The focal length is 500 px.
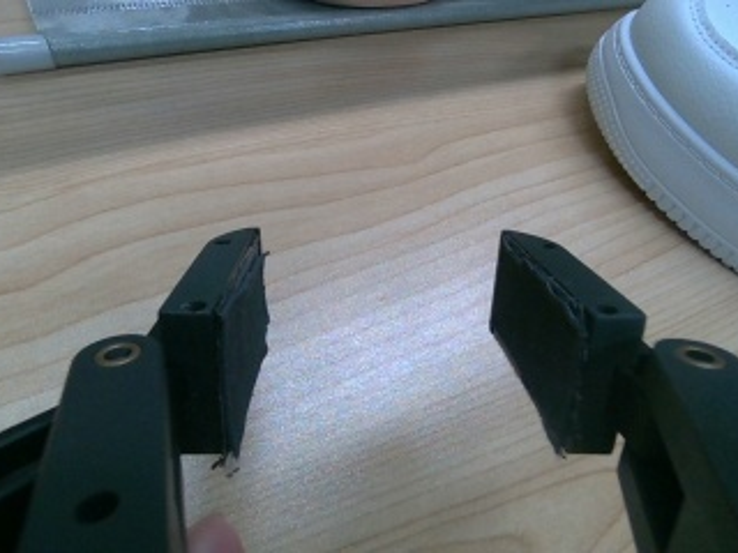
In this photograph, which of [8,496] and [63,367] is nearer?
[8,496]

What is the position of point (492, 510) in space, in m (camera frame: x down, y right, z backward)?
(0.059, 0.031, -0.127)

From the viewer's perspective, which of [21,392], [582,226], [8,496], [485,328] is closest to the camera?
[8,496]

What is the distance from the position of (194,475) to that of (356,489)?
3.9 cm

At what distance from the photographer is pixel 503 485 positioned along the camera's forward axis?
13.1 centimetres

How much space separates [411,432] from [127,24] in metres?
0.183

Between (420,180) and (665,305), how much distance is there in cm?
9.7

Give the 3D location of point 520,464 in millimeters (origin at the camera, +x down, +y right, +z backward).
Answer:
(50, 40, -136)

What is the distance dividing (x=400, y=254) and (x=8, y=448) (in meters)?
0.119

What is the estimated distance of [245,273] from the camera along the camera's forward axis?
0.300ft

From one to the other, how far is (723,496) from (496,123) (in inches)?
7.27

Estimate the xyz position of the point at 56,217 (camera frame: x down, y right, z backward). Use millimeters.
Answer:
(-17, -91, -140)

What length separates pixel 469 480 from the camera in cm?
13.0

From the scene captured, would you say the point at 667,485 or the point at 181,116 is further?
the point at 181,116

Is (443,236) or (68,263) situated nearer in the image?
(68,263)

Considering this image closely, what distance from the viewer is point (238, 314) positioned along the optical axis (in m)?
0.085

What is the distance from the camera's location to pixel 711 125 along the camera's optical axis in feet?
0.597

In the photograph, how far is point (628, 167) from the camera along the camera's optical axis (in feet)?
0.680

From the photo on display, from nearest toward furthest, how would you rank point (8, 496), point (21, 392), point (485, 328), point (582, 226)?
point (8, 496), point (21, 392), point (485, 328), point (582, 226)

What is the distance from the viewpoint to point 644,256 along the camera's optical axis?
19.1cm

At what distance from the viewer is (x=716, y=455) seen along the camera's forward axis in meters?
0.056

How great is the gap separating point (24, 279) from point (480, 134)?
6.67 inches

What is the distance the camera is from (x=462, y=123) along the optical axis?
0.208m
